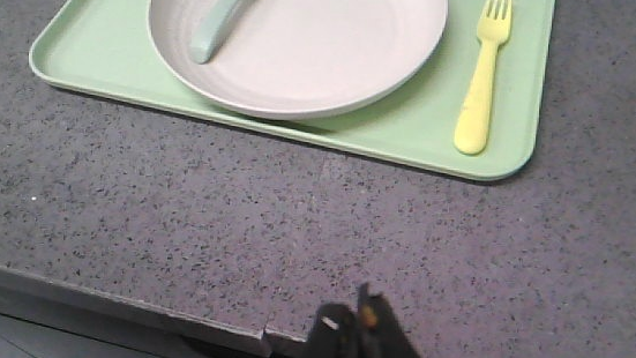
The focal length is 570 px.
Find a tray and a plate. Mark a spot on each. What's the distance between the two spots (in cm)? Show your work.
Tray: pixel (96, 50), depth ≈ 44.6 cm
Plate: pixel (331, 36), depth ≈ 44.8 cm
Gap in the image plane ≈ 18.3 cm
Depth gap = 44.8 - 44.6 = 0.2 cm
Total distance = sqrt(gap in the image plane^2 + depth gap^2) = sqrt(18.3^2 + 0.2^2) = 18.3 cm
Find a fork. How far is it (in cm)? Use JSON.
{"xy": [493, 27], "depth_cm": 44.8}
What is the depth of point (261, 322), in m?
0.33
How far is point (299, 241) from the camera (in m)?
0.35
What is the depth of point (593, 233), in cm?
35.4
